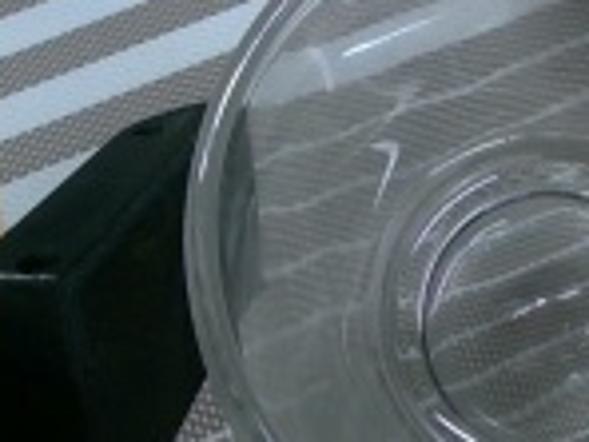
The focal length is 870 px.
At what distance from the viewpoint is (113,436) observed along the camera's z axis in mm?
79

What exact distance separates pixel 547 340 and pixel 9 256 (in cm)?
11.4

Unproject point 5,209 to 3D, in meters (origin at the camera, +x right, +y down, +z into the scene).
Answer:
(-0.065, -0.004, 0.221)

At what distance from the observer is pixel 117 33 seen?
0.743 feet

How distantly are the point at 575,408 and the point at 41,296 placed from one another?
0.115 meters

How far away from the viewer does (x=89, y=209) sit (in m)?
0.082

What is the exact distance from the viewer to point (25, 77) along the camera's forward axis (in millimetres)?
230

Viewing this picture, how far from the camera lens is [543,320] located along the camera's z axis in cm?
16.4

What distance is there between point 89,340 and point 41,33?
0.174 metres

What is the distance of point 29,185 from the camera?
0.725 feet

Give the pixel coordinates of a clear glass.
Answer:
(587, 248)

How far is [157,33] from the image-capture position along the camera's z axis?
22.3 cm

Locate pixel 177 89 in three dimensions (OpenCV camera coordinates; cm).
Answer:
(-2.7, -3.2, 21.7)

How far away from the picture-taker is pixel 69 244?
0.251ft
